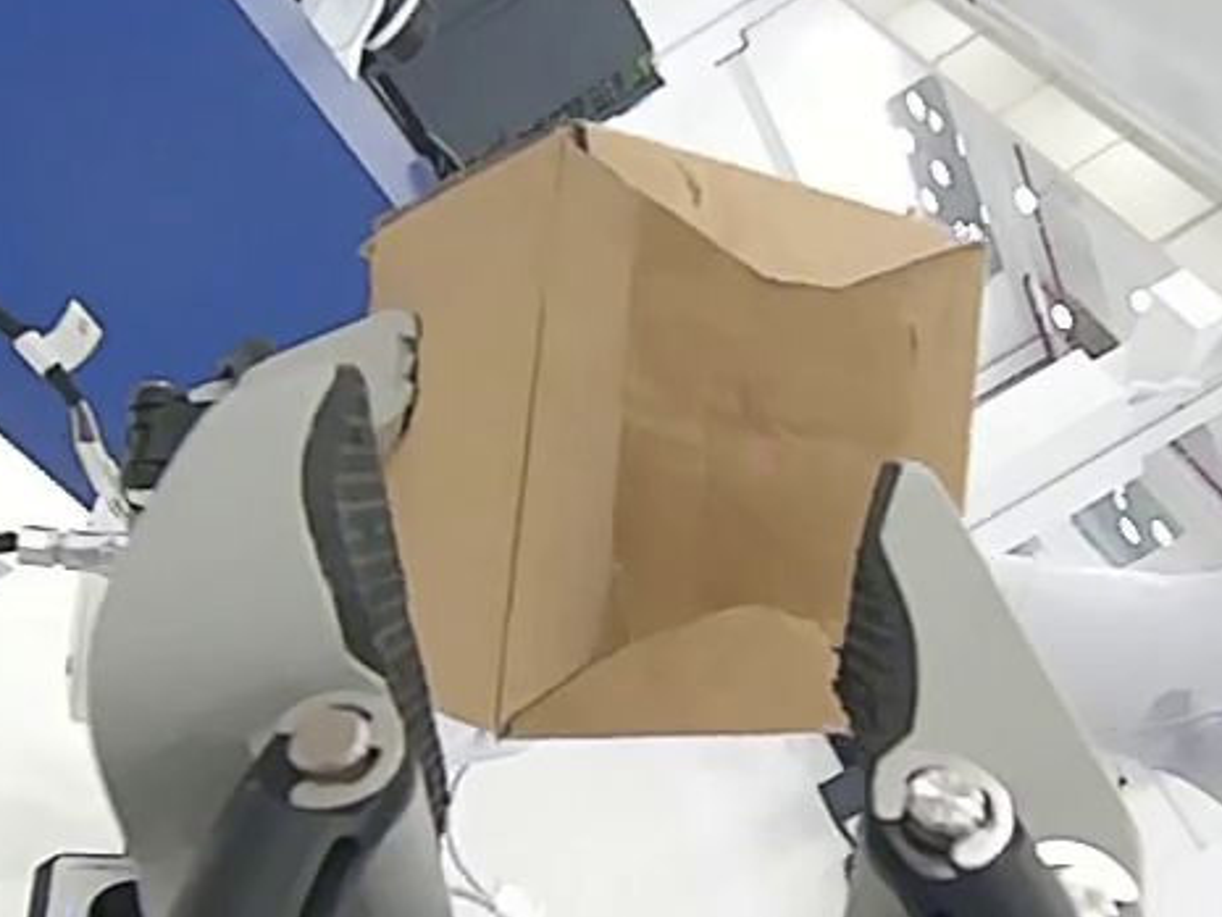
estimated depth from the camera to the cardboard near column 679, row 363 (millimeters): 164
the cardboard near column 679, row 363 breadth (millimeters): 87
